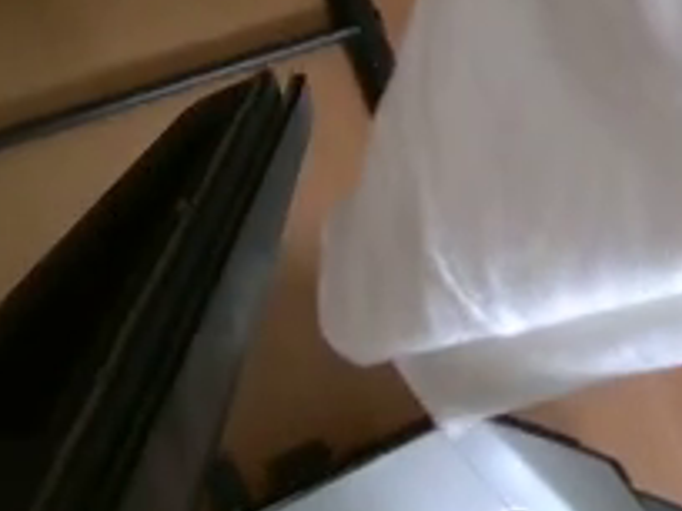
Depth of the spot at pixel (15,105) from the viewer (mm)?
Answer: about 1133 millimetres
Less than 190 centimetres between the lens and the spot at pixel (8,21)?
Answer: yep
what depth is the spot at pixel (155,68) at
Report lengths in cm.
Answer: about 115.9 centimetres
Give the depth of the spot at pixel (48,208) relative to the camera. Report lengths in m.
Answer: about 1.129 metres
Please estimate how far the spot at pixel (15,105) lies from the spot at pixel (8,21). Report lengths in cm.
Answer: about 8.4 centimetres
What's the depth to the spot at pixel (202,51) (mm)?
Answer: about 1168 millimetres
